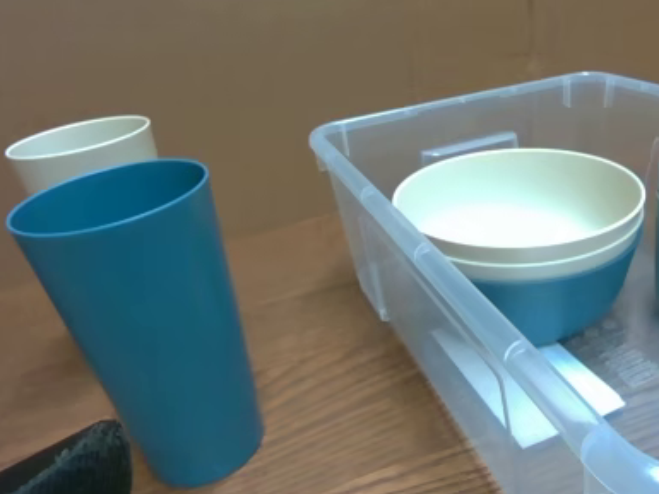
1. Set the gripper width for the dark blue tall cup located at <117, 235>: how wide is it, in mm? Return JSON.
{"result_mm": 76}
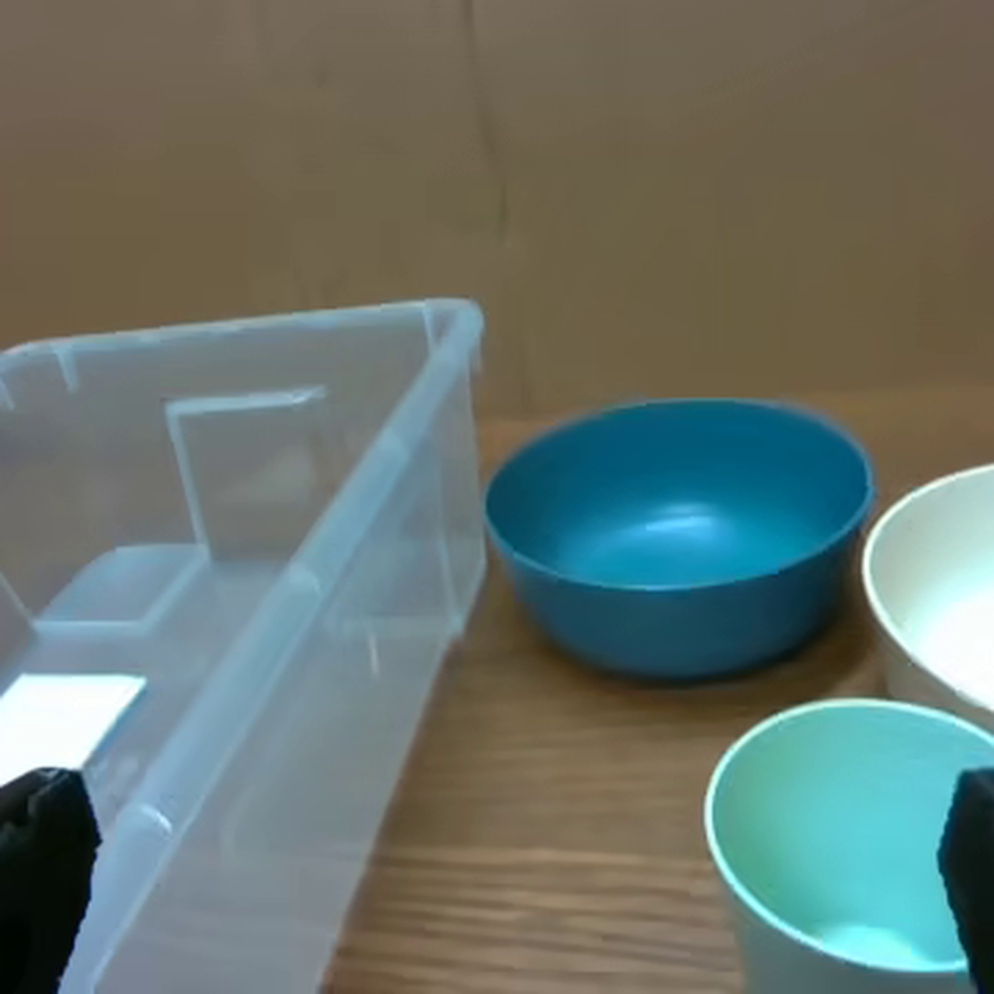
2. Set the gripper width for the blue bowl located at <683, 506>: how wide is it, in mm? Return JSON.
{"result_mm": 155}
